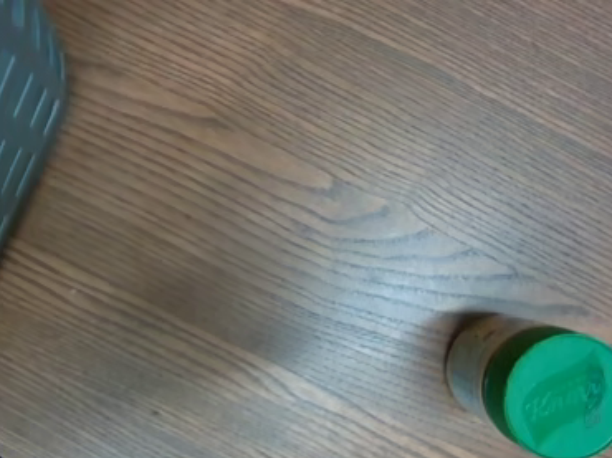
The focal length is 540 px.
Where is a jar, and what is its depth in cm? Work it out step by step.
Position in the image: (538, 377)
Opposite edges: (518, 444), (557, 328)
Span in pixels = sqrt((557 - 518)^2 + (444 - 328)^2) = 122 px
Real span: about 6.0 cm
Depth = focal length * real span / span in pixels = 540 * 6.0 / 122 = 26.6 cm
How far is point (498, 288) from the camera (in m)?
0.344
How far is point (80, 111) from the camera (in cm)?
33.3
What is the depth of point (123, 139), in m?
0.334
